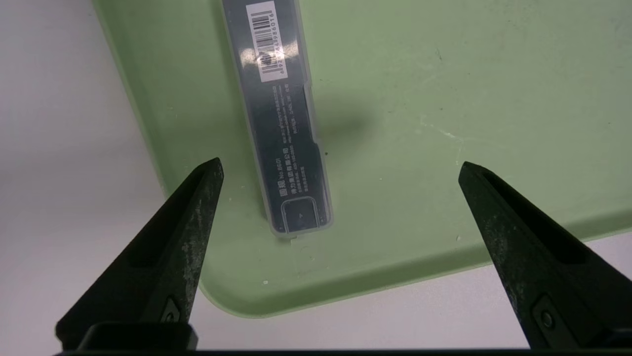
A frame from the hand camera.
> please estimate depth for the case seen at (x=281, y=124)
Roughly 0.158 metres
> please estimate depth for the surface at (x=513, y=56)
Roughly 0.171 metres
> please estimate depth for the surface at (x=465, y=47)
Roughly 0.168 metres
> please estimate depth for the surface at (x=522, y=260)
Roughly 0.086 metres
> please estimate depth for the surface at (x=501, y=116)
Roughly 0.180 metres
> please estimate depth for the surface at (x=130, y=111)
Roughly 0.168 metres
